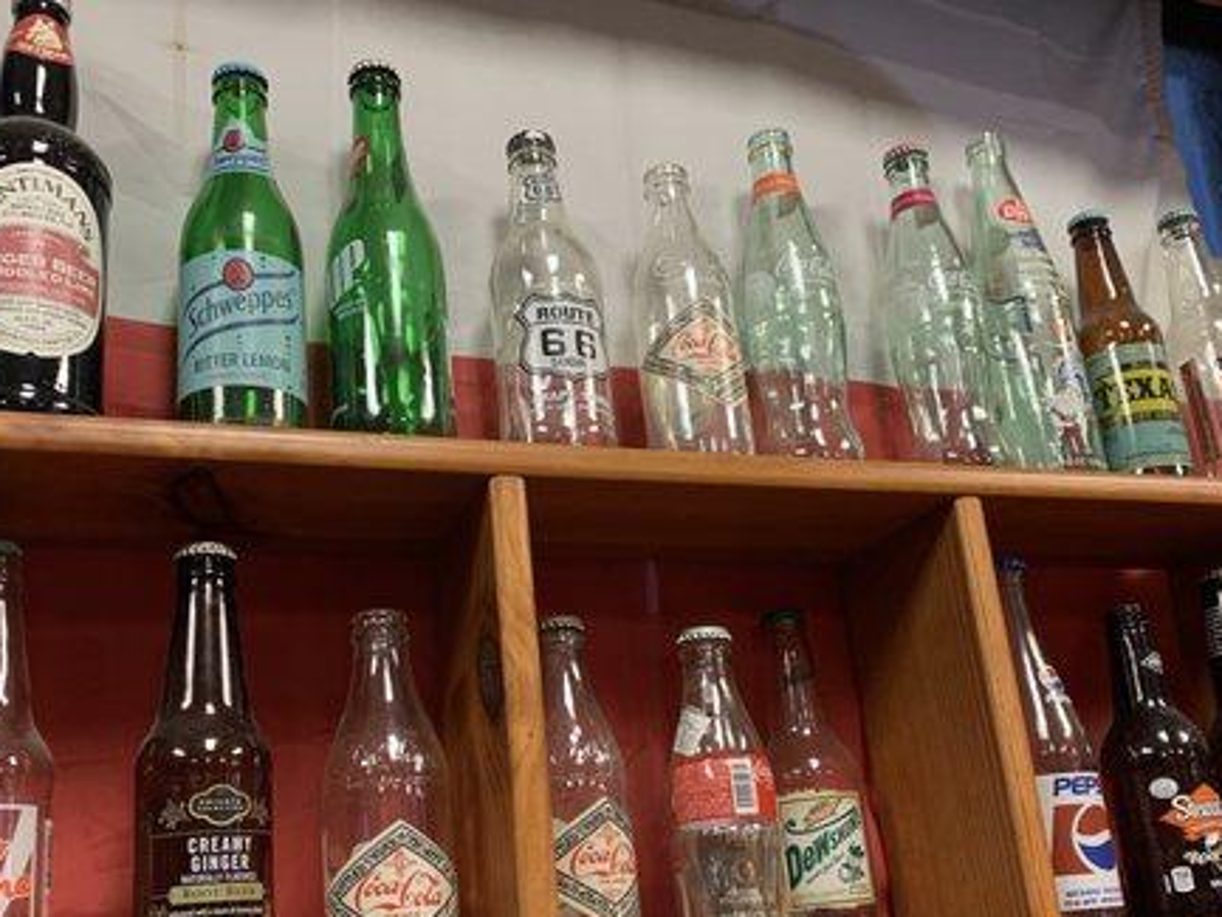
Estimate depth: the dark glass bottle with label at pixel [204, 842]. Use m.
It's 0.892 m away.
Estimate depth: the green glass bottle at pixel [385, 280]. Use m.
It's 1.077 m away.
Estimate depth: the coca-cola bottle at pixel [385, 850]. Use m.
It's 0.943 m away.
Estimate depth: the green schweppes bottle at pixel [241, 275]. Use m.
It's 1.009 m away.
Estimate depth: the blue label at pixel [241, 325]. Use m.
It's 0.998 m away.
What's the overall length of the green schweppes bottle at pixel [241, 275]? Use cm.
around 17.5 cm
